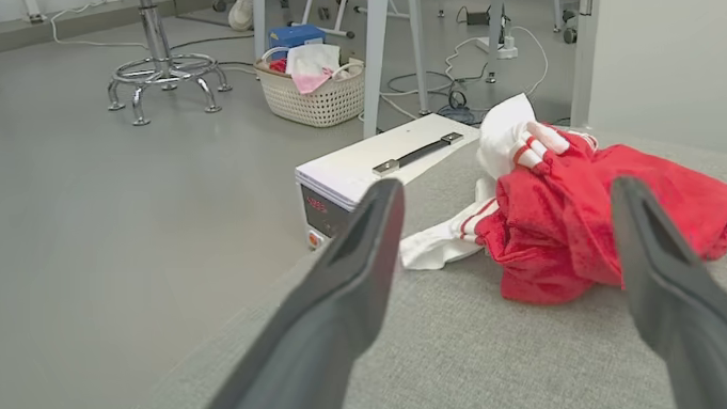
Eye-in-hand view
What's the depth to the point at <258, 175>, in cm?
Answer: 132.9
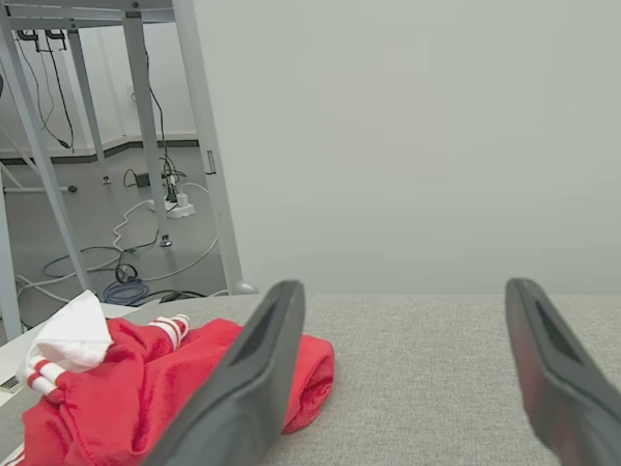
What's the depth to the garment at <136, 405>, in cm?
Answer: 25.9
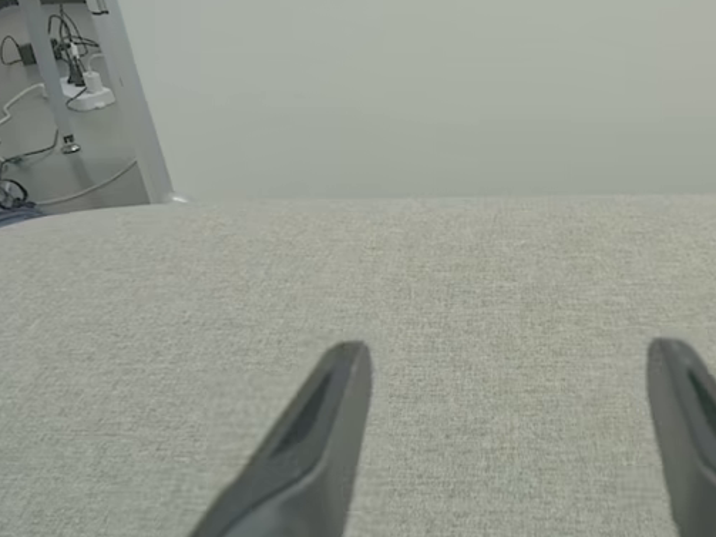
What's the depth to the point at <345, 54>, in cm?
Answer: 64.5
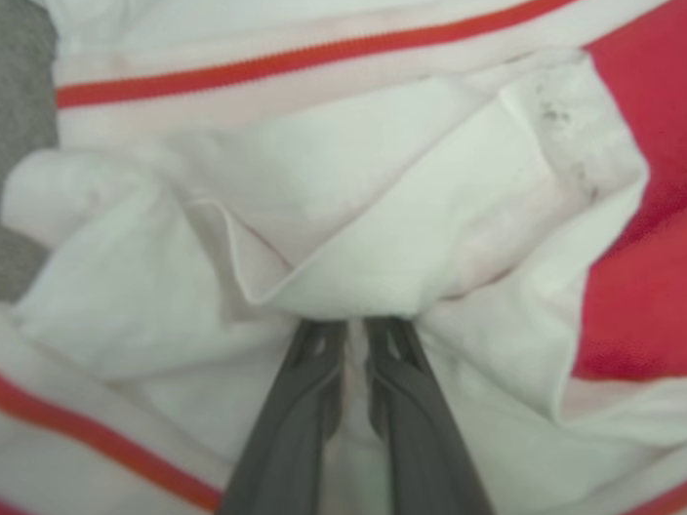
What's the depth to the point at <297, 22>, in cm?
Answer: 8.8
